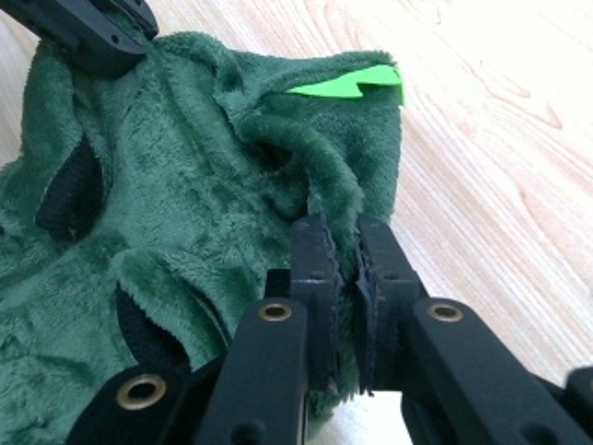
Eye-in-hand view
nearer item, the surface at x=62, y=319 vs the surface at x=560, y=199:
the surface at x=62, y=319
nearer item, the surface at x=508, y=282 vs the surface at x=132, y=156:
the surface at x=132, y=156
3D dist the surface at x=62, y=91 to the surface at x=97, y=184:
3.2 cm
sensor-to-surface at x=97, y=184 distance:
14.0 cm
